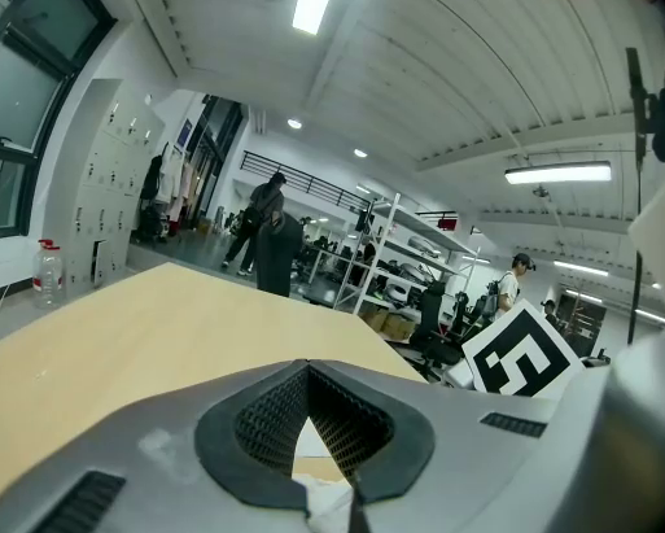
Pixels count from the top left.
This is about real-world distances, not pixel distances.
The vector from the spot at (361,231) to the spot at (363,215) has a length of 23.5 centimetres.
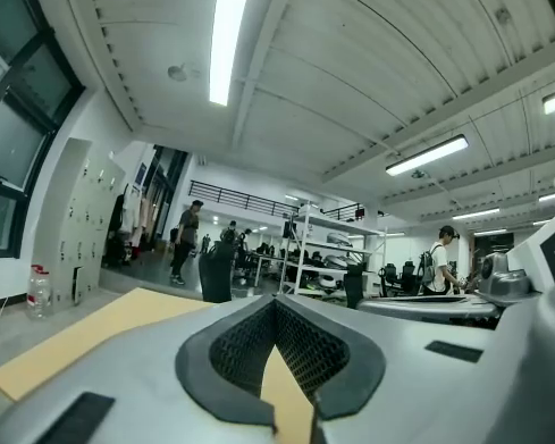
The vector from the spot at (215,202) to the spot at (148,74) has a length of 346.0 centimetres.
